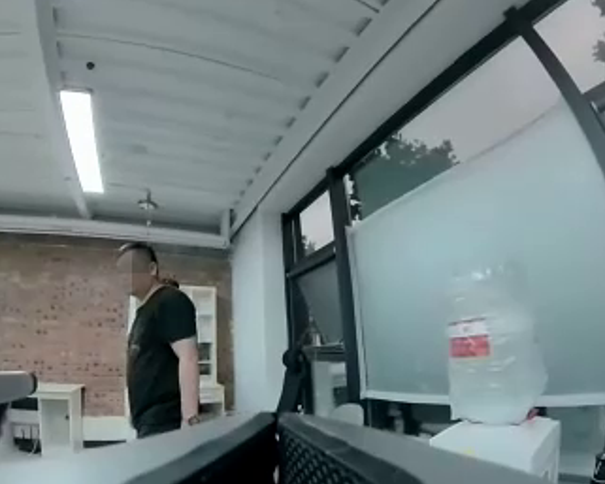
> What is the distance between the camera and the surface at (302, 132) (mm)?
about 2253 mm
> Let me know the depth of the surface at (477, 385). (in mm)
about 634 mm
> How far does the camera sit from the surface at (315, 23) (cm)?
about 154.3 cm
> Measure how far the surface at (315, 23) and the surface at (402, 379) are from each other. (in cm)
about 222.6 cm
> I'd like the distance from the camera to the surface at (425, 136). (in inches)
about 68.5 in
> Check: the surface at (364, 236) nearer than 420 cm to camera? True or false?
true
